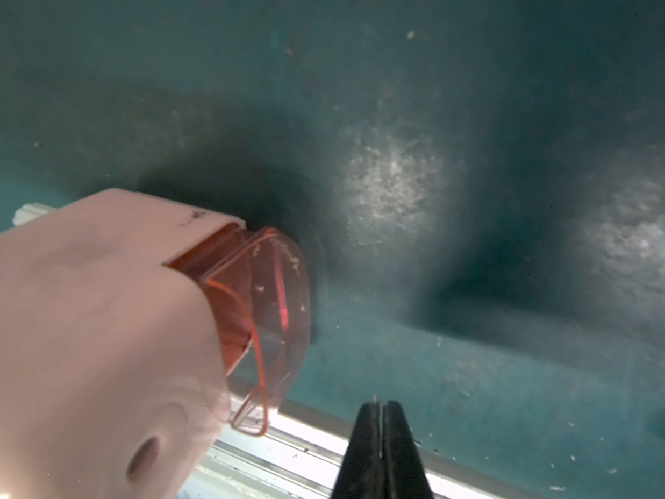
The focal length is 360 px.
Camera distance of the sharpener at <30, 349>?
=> 68 mm from the camera.
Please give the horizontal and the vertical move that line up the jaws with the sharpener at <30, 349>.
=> Move 64 mm left and 37 mm up.
